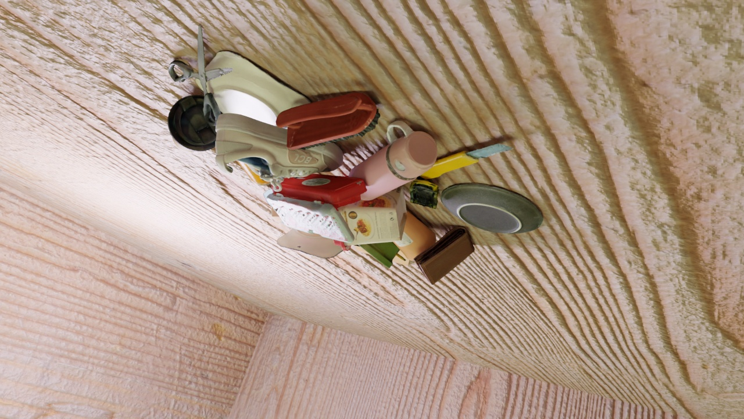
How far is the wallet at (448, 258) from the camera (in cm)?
108.6
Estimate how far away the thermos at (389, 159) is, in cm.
82.8
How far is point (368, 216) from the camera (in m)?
0.914
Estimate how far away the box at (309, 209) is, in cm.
90.2
